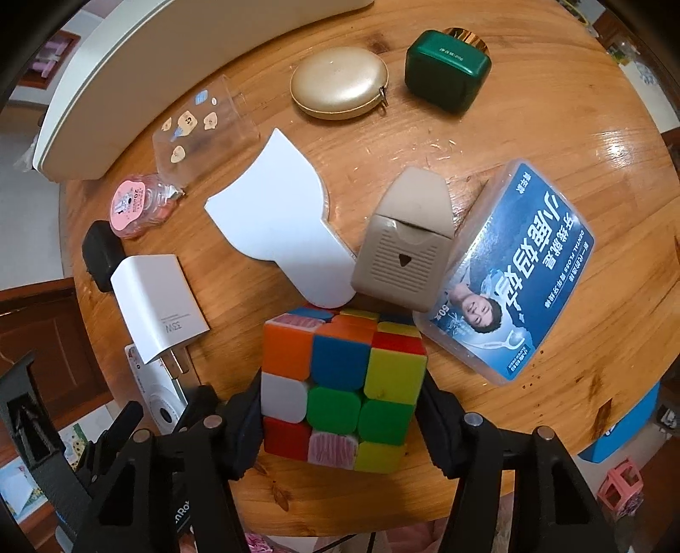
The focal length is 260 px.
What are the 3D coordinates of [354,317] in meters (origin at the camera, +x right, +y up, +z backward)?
(0.004, -0.007, -0.104)

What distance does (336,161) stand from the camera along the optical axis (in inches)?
4.49

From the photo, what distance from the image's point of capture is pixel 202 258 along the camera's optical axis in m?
0.133

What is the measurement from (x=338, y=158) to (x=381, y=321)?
0.080m

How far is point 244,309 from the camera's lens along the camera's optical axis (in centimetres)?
13.2

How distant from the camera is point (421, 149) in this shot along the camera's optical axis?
4.21 inches

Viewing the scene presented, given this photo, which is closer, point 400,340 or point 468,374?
point 400,340

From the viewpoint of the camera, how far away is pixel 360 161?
0.369 feet

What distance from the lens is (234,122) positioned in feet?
0.389

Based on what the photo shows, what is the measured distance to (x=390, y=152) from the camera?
0.360ft

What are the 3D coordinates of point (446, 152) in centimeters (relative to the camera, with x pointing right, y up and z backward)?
(4.9, 7.1, -10.5)

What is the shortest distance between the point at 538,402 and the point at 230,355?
0.181 meters

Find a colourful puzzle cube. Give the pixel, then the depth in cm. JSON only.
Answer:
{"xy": [340, 391], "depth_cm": 8.0}

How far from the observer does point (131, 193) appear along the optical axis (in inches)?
4.65

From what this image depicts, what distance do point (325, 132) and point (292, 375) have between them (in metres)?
0.113

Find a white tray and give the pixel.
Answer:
(111, 94)

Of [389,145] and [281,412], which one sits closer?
[281,412]

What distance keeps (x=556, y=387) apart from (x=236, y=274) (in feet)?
0.634

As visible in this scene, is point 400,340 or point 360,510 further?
point 360,510
